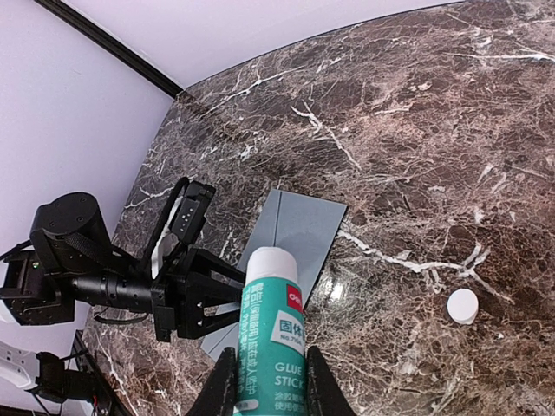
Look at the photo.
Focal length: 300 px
**Tell me if point 261,187 is beyond 74 centimeters from the camera. True or false?**
false

**Along the viewing direction, how far away is point 182,282? Round it.**
Relative to the camera, point 182,282 sits at a depth of 25 centimeters.

**At which pixel can you see the glue stick, and how far away, in centimetres? Answer 'unknown' if you can't see it.**
270,333, 9 centimeters

